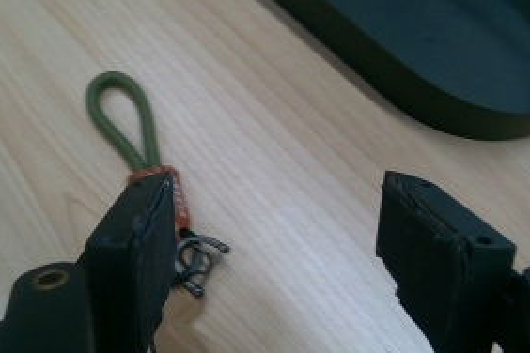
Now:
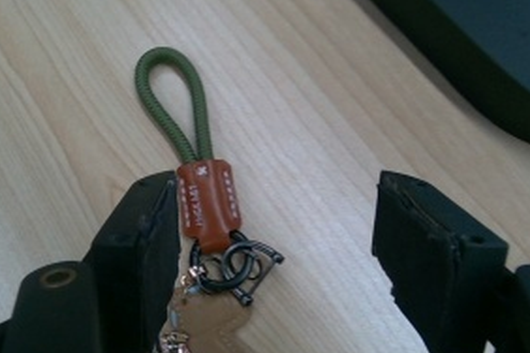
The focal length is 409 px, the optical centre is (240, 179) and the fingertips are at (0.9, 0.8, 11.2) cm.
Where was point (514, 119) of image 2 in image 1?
[429, 113]
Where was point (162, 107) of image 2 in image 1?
[113, 125]
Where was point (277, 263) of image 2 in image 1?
[224, 254]
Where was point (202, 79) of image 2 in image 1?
[148, 98]
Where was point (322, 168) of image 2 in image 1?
[262, 167]
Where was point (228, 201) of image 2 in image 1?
[176, 203]
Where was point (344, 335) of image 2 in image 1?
[293, 317]
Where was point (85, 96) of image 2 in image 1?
[41, 121]
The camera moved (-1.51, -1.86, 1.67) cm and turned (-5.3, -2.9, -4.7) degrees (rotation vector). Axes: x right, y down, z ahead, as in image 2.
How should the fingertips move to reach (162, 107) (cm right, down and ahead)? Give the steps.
In image 1: (113, 125)
Lens distortion: small
Corrected for the turn = (113, 125) rotated by (5.3, 2.9, 4.7) degrees = (140, 77)
Shift in y = 77 - 107 = -30 px
Pixels from centre = 77 - 179 = -102 px
Depth = (focal length * move down - pixels from centre * move ahead) / shift = (409 * (-1.86) - (-102) * 1.67) / (-30) = (-760.74 - (-170.34)) / (-30) = -590.4 / (-30) = 19.7 cm
Right of the camera = (x - centre x) * depth / focal length = (162 - 240) * 19.7 / 409 = -3.8 cm
Down from the camera = (y - centre y) * depth / focal length = (107 - 179) * 19.7 / 409 = -3.5 cm
From the fingertips = (right, down, depth) - fingertips = (-3.8, -3.5, 19.7) - (0.9, 0.8, 11.2) = (-4.7, -4.3, 8.5) cm
Between the fingers? no
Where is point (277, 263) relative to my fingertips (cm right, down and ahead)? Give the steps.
In image 1: (224, 254)
Lens distortion: small
Corrected for the turn = (224, 254) rotated by (5.3, 2.9, 4.7) degrees = (240, 215)
Shift in y = 215 - 263 = -48 px
Pixels from centre = 215 - 179 = 36 px
Depth = (focal length * move down - pixels from centre * move ahead) / shift = (409 * (-1.86) - 36 * 1.67) / (-48) = (-760.74 - 60.12) / (-48) = -820.86 / (-48) = 17.1 cm
Right of the camera = (x - centre x) * depth / focal length = (277 - 240) * 17.1 / 409 = 1.5 cm
Down from the camera = (y - centre y) * depth / focal length = (263 - 179) * 17.1 / 409 = 3.5 cm
From the fingertips = (right, down, depth) - fingertips = (1.5, 3.5, 17.1) - (0.9, 0.8, 11.2) = (0.6, 2.7, 5.9) cm
Between the fingers? no
